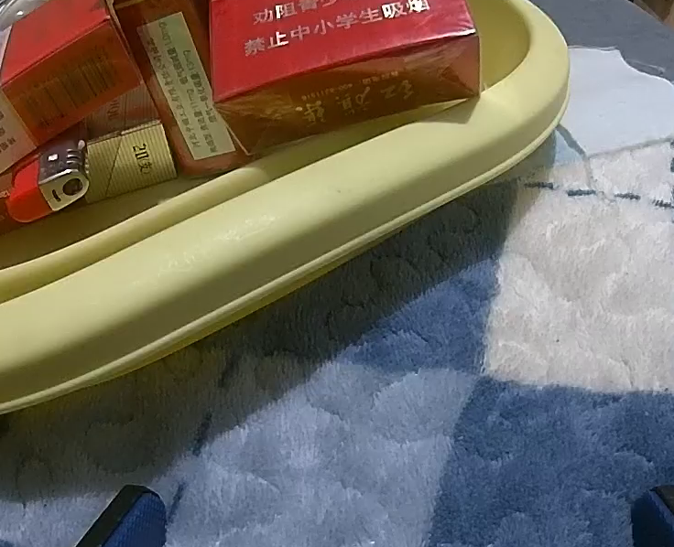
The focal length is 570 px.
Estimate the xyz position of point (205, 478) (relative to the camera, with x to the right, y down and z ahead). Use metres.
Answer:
(-0.027, 0.041, 0.109)

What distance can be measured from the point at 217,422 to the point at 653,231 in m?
0.128

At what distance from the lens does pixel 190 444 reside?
0.114 m

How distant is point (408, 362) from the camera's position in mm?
126

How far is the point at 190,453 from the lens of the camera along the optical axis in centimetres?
11.3

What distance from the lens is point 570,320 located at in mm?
130

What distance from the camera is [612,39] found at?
0.257 meters

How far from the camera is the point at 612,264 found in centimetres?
14.0

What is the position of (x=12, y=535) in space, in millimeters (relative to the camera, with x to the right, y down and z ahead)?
(-73, 55, 103)

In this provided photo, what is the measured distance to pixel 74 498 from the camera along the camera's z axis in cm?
10.8

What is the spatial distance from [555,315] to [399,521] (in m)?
0.063

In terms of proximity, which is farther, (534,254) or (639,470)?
(534,254)

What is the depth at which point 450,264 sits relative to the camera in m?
0.144

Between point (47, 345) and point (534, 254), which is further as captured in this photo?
point (534, 254)

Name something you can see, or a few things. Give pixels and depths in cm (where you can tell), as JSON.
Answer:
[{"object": "pale yellow basin", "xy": [45, 338], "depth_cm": 9.3}, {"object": "largest red box", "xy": [338, 0]}]

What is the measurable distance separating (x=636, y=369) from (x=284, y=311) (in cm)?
8.5

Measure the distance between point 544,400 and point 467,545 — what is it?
0.037m
